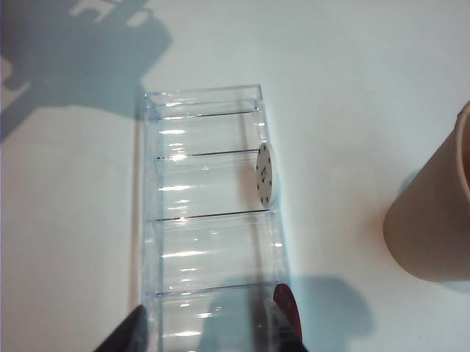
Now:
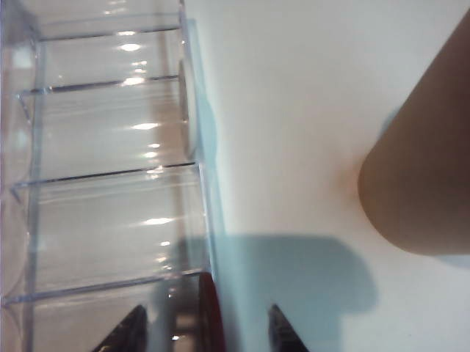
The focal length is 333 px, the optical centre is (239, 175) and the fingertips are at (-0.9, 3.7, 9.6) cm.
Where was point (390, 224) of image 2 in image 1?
[406, 258]
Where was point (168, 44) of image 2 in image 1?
[246, 123]
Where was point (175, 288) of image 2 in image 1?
[254, 294]
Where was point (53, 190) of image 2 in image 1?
[172, 224]
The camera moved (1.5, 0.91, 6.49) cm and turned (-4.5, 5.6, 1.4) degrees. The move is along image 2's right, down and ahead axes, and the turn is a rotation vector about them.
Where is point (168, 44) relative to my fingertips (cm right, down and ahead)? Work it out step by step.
Match in image 1: (246, 123)
Lens distortion: small
With the camera's turn undone = (246, 123) rotated by (4.5, -5.6, -1.4) degrees = (212, 96)
Parallax in y = 96 - 44 = 52 px
Pixels from centre = 96 - 175 = -79 px
Depth = (focal length · move down - pixels from centre · move ahead) / parallax = (333 · 0.91 - (-79) · 6.49) / 52 = (303.03 - (-512.71)) / 52 = 815.74 / 52 = 15.7 cm
Right of the camera = (x - centre x) · depth / focal length = (168 - 239) · 15.7 / 333 = -3.3 cm
Down from the camera = (y - centre y) · depth / focal length = (44 - 175) · 15.7 / 333 = -6.2 cm
From the fingertips = (right, down, depth) - fingertips = (-3.3, -6.2, 15.7) - (-0.9, 3.7, 9.6) = (-2.4, -9.9, 6.1) cm
Between the fingers? no
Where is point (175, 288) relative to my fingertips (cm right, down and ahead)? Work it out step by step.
Match in image 1: (254, 294)
Lens distortion: small
With the camera's turn undone = (254, 294) rotated by (4.5, -5.6, -1.4) degrees = (224, 265)
Parallax in x = 224 - 175 = 49 px
Pixels from centre = 224 - 239 = -15 px
Depth = (focal length · move right - pixels from centre · move ahead) / parallax = (333 · 1.5 - (-15) · 6.49) / 49 = (499.5 - (-97.35)) / 49 = 596.85 / 49 = 12.2 cm
Right of the camera = (x - centre x) · depth / focal length = (175 - 239) · 12.2 / 333 = -2.3 cm
Down from the camera = (y - centre y) · depth / focal length = (288 - 175) · 12.2 / 333 = 4.1 cm
From the fingertips = (right, down, depth) - fingertips = (-2.3, 4.1, 12.2) - (-0.9, 3.7, 9.6) = (-1.4, 0.4, 2.6) cm
Between the fingers? no
